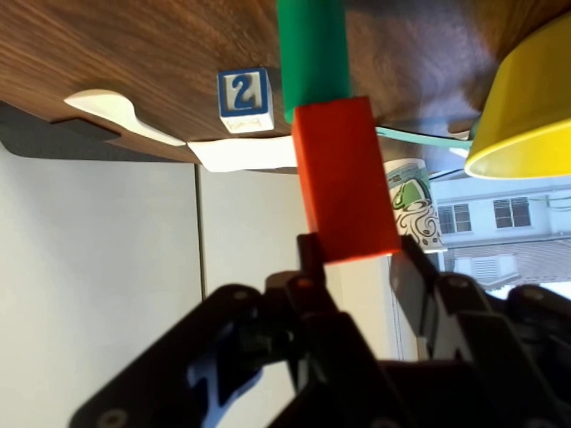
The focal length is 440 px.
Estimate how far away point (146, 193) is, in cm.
167.3
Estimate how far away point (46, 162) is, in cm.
151.5
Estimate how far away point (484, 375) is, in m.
0.082
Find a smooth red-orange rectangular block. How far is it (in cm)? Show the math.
Pixel: (342, 177)
Opposite edges: (326, 103), (359, 258)
Size in the image = sqrt((359 - 326)**2 + (258 - 103)**2) = 158 px
True size ~ 5.9 cm
Depth = focal length * true size / size in the image = 440 * 5.9 / 158 = 16.4 cm
